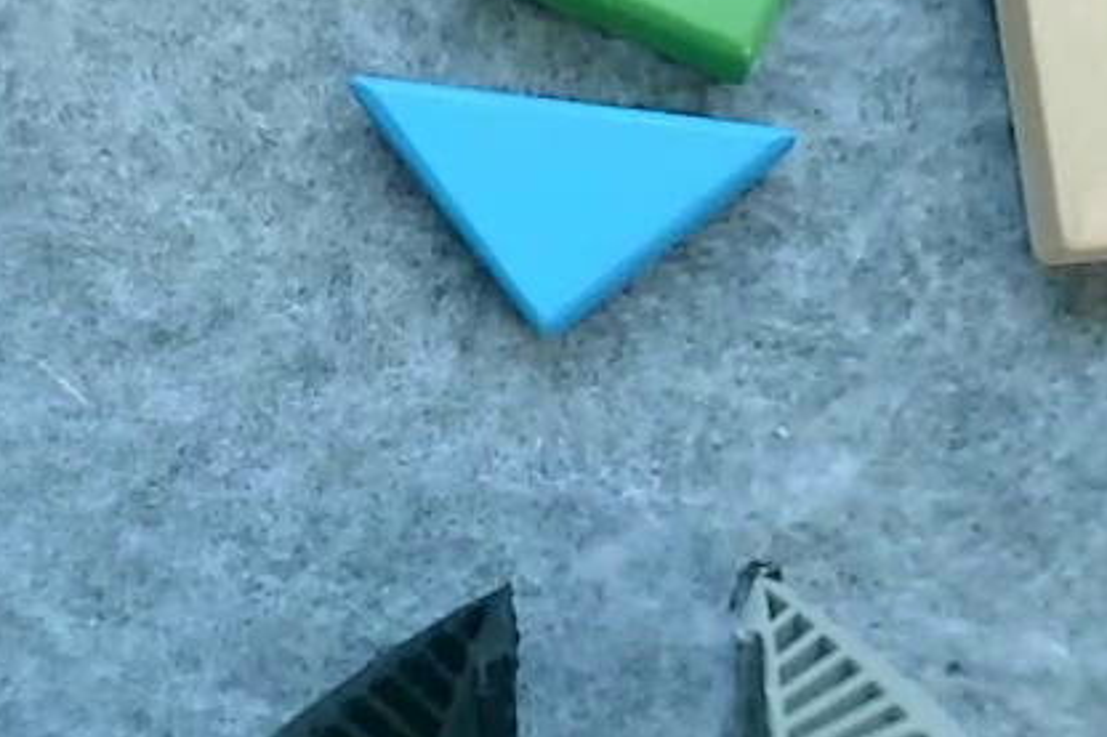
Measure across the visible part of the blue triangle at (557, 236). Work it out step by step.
Real size ≈ 2.4 cm
Opposite edges: (545, 334), (574, 101)
Size in the image = √((574 − 545)² + (334 − 101)²) = 235 px
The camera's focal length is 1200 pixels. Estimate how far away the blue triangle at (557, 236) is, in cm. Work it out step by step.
Depth = focal length × real size / size in the image = 1200 × 2.4 / 235 = 12.3 cm
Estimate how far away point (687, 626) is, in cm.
12.7
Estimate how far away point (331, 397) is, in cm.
12.8
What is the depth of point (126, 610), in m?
0.126
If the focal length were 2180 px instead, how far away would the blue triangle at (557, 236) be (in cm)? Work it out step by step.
Depth = focal length × real size / size in the image = 2180 × 2.4 / 235 = 22.3 cm
